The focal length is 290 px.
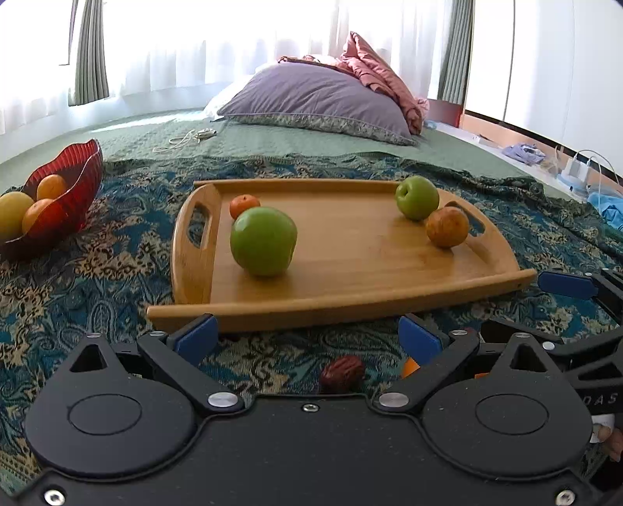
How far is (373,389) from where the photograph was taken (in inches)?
6.62

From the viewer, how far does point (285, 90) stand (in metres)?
0.892

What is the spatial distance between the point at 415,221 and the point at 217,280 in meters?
0.258

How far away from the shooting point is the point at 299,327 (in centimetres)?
21.2

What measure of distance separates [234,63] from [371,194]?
1.373 metres

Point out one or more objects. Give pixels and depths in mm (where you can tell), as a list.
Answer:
- purple pillow (319, 97): 879 mm
- wooden tray (350, 249): 296 mm
- reddish-orange fruit (447, 227): 287 mm
- small tangerine (243, 206)
- large green apple (264, 241): 221 mm
- red bowl (83, 171): 254 mm

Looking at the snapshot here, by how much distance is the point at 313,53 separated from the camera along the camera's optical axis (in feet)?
4.430

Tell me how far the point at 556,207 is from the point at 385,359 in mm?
584

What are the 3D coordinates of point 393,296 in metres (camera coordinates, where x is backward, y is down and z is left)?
(-0.212, 0.038, -0.063)

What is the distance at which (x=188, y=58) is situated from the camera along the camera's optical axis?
1241 millimetres

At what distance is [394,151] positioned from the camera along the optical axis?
29.87 inches

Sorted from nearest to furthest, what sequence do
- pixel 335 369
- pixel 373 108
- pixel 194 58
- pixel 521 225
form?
1. pixel 335 369
2. pixel 521 225
3. pixel 373 108
4. pixel 194 58

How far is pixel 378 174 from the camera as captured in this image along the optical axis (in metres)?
0.512

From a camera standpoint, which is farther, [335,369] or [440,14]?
[440,14]

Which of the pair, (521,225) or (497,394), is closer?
(497,394)

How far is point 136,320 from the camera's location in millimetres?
193

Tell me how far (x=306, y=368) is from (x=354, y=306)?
0.184ft

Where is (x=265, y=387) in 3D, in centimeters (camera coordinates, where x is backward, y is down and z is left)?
(-16.5, 8.9, 2.8)
